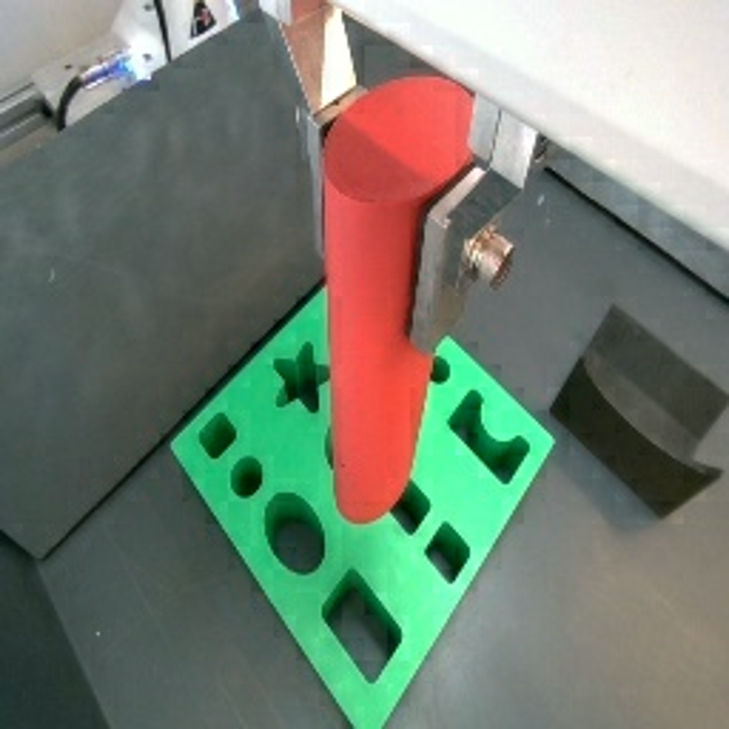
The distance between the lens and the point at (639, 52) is 62 mm.
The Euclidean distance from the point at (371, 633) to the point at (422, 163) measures 308 mm.
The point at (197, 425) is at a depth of 378 mm.
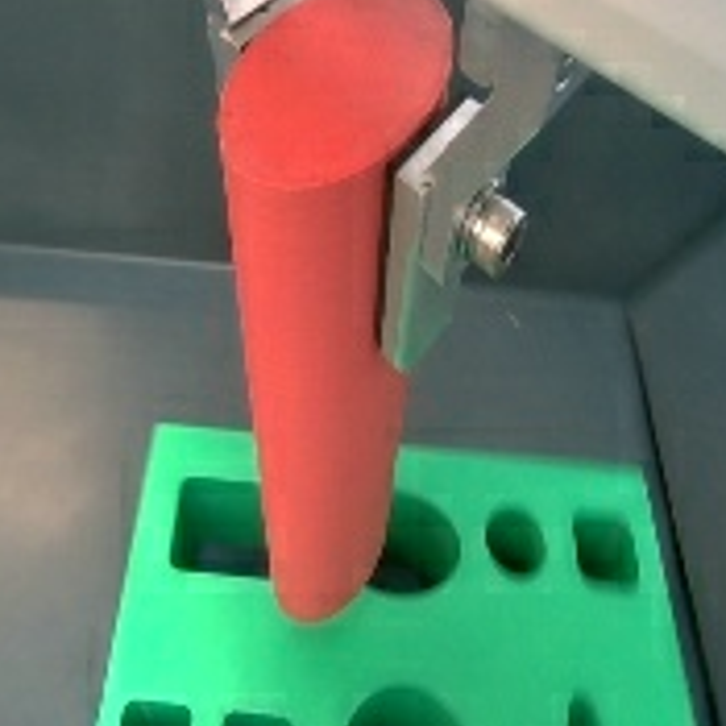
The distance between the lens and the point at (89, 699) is 283 mm.
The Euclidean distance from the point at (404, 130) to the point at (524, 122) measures 19 mm.
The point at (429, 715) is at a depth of 264 mm.
